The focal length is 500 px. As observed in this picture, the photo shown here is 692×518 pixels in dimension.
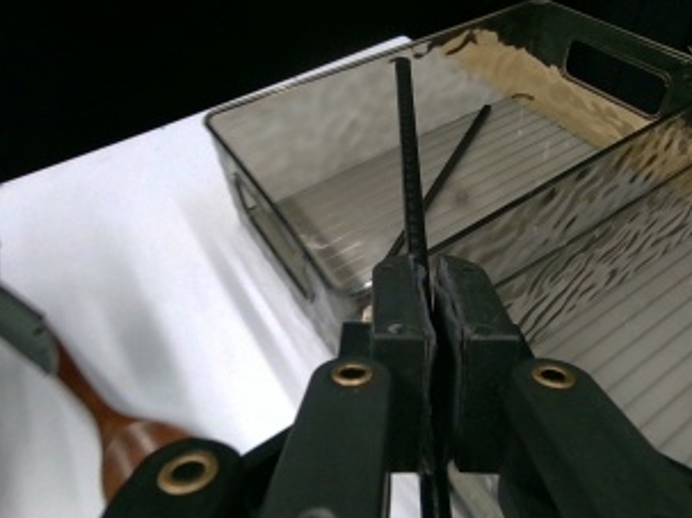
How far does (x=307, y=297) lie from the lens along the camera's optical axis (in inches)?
9.52

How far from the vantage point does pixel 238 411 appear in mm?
244

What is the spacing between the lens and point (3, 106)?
0.558 meters

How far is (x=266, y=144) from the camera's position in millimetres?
309

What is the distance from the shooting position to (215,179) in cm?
36.6

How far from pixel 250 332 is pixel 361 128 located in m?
0.158

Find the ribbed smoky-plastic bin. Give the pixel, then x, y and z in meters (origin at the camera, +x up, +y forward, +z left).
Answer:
[348, 144], at (0.079, 0.343, -0.002)

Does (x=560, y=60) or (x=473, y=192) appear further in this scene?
(x=560, y=60)

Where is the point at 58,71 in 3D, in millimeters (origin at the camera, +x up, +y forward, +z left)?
(209, 569, 320)

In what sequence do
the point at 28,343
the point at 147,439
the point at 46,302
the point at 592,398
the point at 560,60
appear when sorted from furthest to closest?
the point at 560,60 > the point at 46,302 > the point at 147,439 > the point at 28,343 > the point at 592,398

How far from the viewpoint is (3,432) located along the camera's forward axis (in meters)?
0.251

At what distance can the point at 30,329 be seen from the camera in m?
0.195

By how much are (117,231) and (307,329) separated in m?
0.158

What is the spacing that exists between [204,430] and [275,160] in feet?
0.546

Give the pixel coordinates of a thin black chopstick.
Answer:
(407, 156)

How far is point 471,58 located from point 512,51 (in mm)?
43

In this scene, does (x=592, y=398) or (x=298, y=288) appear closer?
(x=592, y=398)

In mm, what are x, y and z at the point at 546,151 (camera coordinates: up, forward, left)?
(77, 347, -144)

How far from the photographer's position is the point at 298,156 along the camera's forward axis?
327mm
